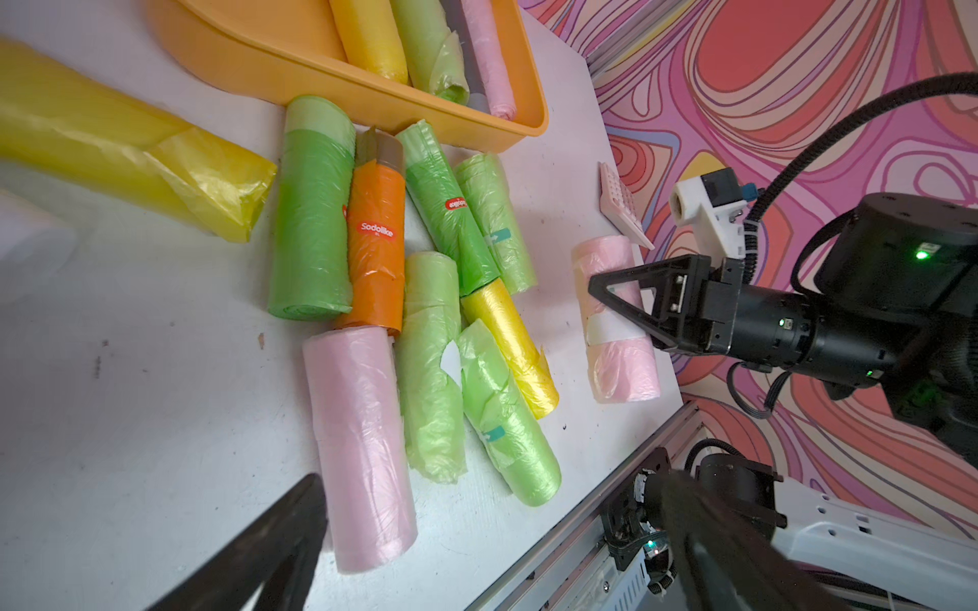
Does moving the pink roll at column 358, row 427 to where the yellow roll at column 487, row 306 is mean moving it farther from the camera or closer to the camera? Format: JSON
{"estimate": "farther"}
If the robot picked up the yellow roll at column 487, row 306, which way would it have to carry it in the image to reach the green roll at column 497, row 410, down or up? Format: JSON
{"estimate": "down"}
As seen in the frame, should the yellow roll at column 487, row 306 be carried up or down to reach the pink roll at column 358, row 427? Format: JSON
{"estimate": "down"}
